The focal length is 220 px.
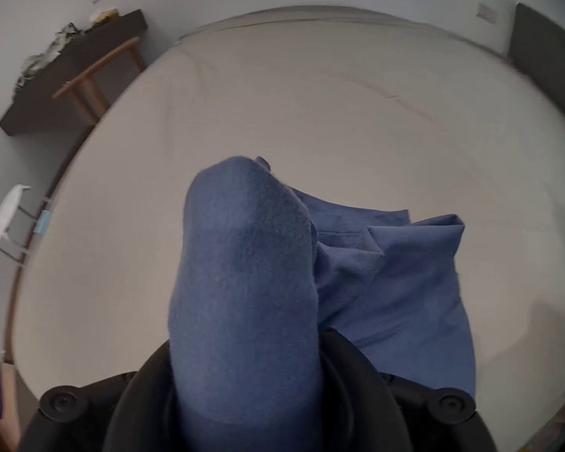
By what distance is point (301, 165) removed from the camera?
23.8 cm

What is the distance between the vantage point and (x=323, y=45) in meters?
0.43

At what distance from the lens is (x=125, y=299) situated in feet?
0.59

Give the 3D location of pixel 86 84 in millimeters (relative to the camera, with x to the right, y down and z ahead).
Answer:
(-661, -498, 449)

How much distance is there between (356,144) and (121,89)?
60.26 inches

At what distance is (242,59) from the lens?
0.41m

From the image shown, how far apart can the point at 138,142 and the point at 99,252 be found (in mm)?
197

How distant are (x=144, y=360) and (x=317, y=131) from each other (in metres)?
0.32

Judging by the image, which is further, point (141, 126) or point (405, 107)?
point (141, 126)

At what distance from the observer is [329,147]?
24.8 centimetres

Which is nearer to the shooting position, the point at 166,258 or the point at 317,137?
the point at 166,258

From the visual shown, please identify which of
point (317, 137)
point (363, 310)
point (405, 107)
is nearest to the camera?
point (363, 310)

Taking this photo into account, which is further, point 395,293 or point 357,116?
point 357,116

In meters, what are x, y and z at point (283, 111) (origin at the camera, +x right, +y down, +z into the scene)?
(0.005, -0.162, 0.289)

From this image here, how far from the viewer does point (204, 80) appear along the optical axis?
0.38m

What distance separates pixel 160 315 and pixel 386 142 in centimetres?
31.4

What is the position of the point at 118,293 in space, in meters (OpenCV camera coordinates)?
(-0.170, 0.073, 0.183)

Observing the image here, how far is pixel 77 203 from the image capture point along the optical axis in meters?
0.26

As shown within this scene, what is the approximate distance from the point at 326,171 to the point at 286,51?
0.40 meters

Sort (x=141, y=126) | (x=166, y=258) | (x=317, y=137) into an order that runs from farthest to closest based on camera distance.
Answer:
(x=141, y=126) → (x=317, y=137) → (x=166, y=258)

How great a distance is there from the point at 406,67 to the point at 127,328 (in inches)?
25.82

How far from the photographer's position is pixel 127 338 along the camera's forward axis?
161 millimetres

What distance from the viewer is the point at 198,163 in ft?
0.83
